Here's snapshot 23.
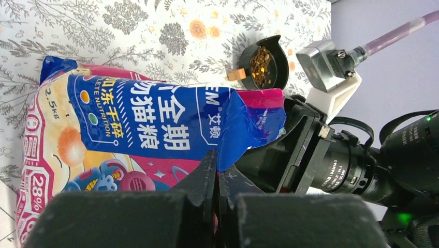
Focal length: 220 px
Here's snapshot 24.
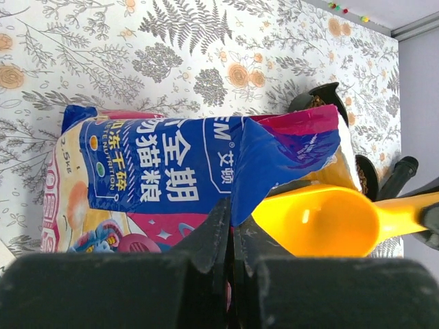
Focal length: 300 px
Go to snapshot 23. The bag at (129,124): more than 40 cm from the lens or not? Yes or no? no
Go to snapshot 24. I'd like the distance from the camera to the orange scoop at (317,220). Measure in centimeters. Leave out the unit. 20.7
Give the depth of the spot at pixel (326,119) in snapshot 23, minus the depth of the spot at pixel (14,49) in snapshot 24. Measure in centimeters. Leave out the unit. -16.2
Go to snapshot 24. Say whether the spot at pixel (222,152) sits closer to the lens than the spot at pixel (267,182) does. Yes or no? no
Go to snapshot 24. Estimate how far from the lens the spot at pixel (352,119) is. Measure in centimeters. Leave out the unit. 64.7
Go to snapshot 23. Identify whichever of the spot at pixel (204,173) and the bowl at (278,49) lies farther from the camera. bowl at (278,49)
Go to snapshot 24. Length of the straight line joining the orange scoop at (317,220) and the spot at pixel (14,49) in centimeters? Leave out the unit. 38.2
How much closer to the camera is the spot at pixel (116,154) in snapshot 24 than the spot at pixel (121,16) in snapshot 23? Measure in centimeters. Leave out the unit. 16.7
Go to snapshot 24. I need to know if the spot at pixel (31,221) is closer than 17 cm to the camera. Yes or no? no
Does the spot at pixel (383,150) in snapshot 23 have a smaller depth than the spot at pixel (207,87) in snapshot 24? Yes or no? yes
